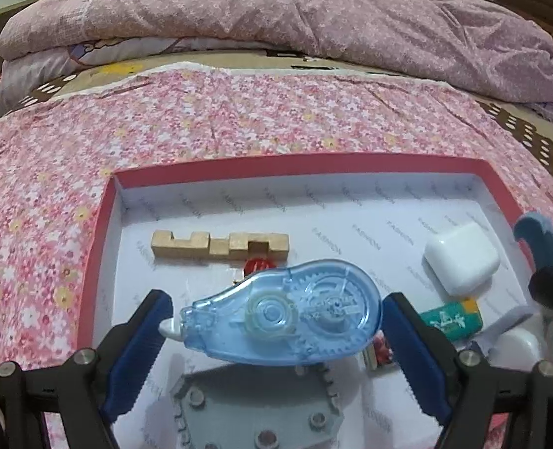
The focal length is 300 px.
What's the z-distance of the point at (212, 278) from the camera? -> It's roughly 6.3 inches from the lens.
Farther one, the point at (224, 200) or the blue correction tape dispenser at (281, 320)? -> Farther: the point at (224, 200)
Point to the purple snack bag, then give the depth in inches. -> I'd need a view that shows the purple snack bag, and this one doesn't.
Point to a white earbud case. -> (461, 261)
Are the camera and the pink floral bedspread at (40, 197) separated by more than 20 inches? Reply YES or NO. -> NO
